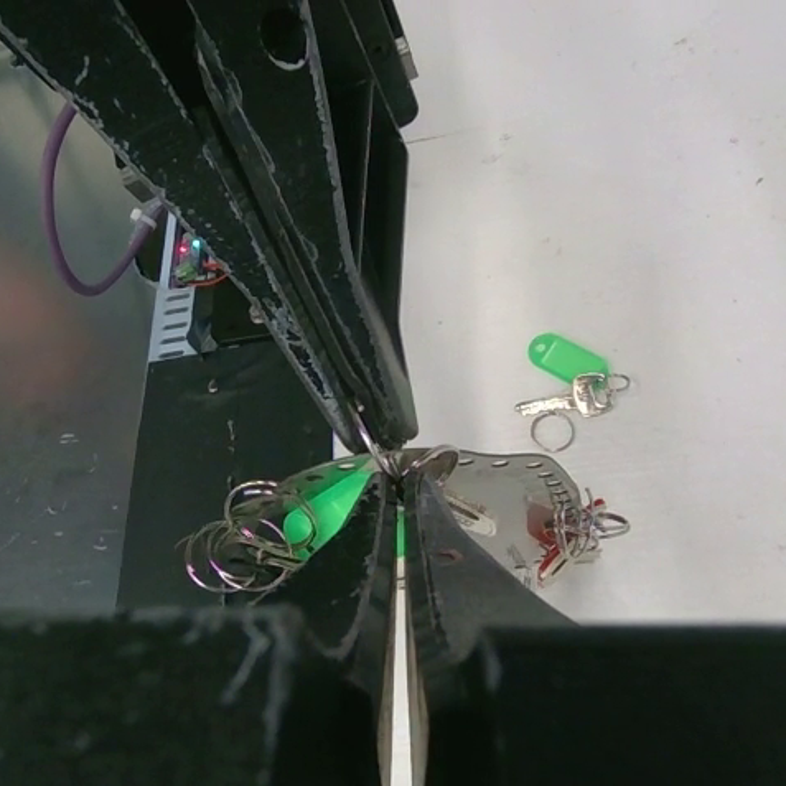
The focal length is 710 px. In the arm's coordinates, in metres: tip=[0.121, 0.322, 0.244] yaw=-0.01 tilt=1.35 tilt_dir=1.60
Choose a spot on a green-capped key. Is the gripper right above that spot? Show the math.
Green-capped key: at (554, 353)
Where the gripper would land: (500, 642)
Error right in the picture ≈ 0.040 m
Error up in the picture ≈ 0.156 m
Picture right, in the arm's axes = (cos(yaw), sin(yaw)) = (cos(-0.01), sin(-0.01)) = (1.000, -0.010)
Picture up, in the arm's axes = (-sin(yaw), cos(yaw)) = (0.010, 1.000)
Move = error right · picture right + error up · picture up = 0.040 · (1.000, -0.010) + 0.156 · (0.010, 1.000) = (0.042, 0.156) m
New position = tip + move = (0.121, 0.322) + (0.042, 0.156) = (0.163, 0.478) m
Length of the move = √(0.042² + 0.156²) = 0.162 m
Lined up (within 0.02 m)? 0.162 ≥ 0.02, so no
